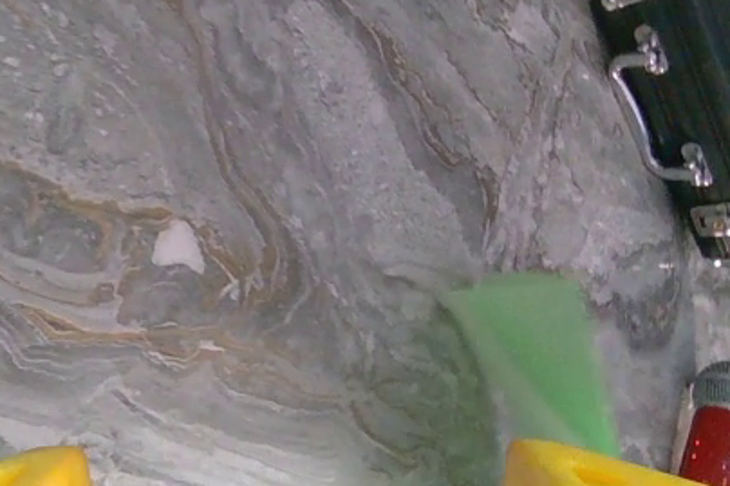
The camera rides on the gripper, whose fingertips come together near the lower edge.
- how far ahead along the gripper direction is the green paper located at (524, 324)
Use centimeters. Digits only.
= 25
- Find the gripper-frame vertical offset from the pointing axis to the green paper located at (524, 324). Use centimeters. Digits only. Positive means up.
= -15
